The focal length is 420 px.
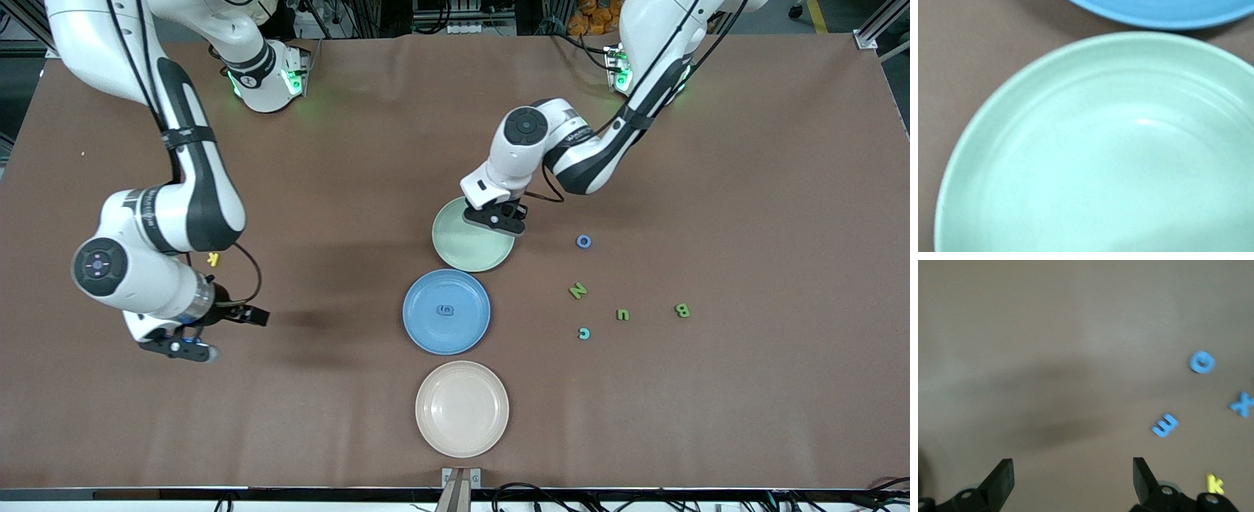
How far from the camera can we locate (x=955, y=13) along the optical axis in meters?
0.22

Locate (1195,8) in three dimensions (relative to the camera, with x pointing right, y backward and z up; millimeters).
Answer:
(53, -204, 56)

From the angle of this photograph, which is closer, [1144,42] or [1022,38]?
[1144,42]

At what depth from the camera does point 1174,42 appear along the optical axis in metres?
0.19

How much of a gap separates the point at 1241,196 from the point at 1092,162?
81 millimetres

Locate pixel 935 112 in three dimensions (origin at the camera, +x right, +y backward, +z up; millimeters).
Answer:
(-76, -218, 7)

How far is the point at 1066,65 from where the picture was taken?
195 mm

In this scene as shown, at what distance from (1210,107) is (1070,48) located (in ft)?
0.25

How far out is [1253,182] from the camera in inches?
8.34

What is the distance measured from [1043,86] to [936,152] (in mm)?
68

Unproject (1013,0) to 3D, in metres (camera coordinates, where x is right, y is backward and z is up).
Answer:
(-0.037, -0.221, 0.063)

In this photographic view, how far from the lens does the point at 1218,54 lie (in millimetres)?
194

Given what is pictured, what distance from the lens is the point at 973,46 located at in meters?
0.22

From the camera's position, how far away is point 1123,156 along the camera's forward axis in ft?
0.70

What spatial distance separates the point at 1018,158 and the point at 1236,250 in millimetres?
125

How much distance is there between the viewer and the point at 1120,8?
202mm

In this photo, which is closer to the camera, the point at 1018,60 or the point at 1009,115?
the point at 1009,115

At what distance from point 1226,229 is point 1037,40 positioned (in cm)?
14.0

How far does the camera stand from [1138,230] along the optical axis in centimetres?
21.3

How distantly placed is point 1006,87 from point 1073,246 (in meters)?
0.09
